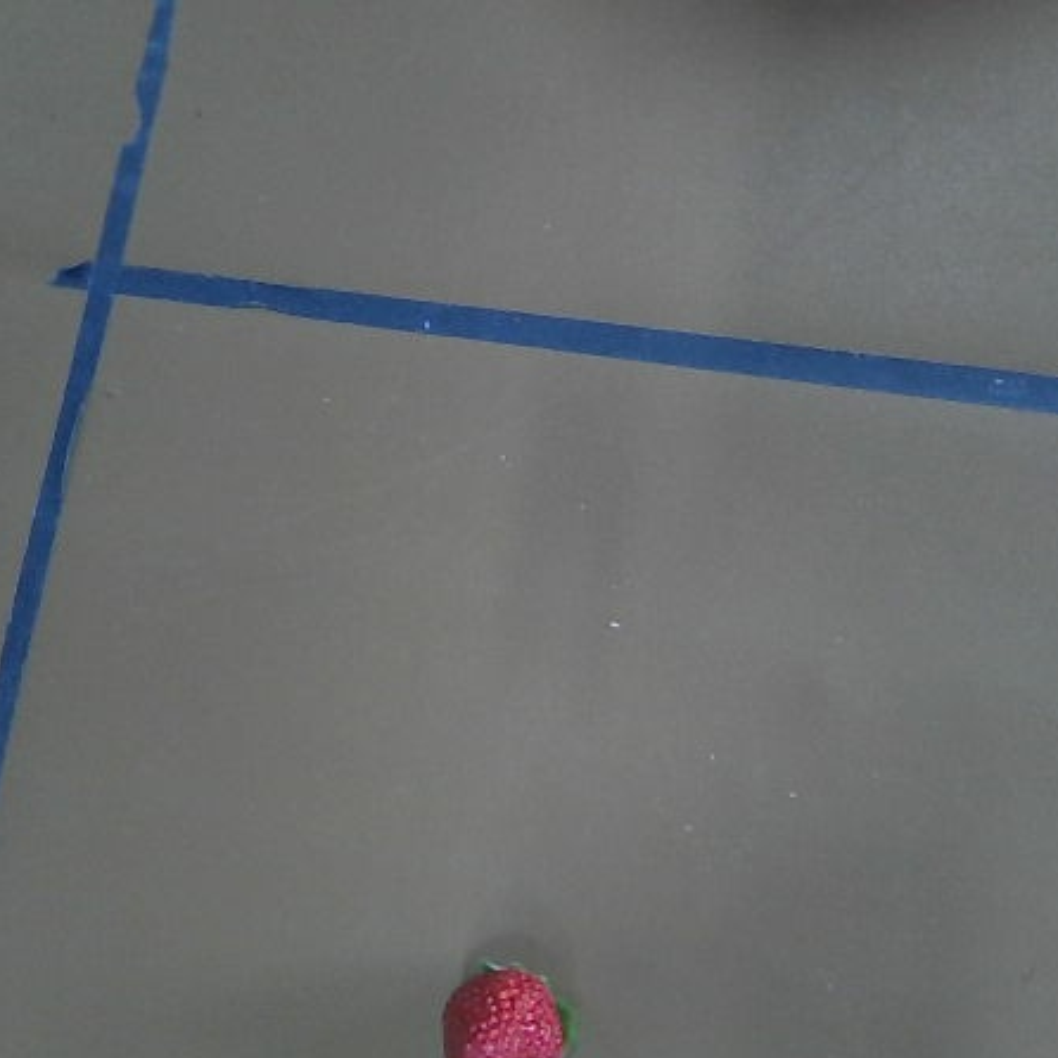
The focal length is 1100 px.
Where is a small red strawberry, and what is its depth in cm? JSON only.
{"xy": [501, 1018], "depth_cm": 28.0}
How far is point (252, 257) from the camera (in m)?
0.34
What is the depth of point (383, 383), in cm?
33.2
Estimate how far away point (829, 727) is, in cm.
29.5
